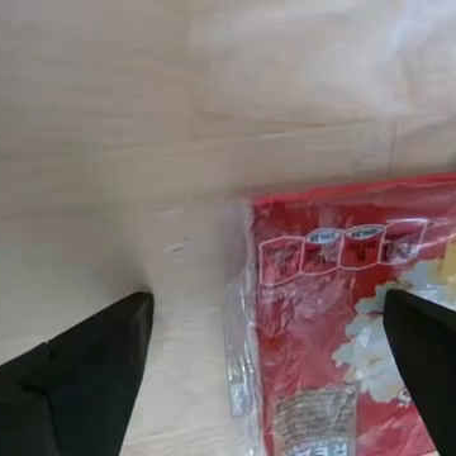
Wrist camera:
[INFO] the packet near (x=427, y=265) lateral displacement: Right 4.2 centimetres
[INFO] up/down move to align with the packet near (x=427, y=265) (tool frame): Up 1.1 centimetres
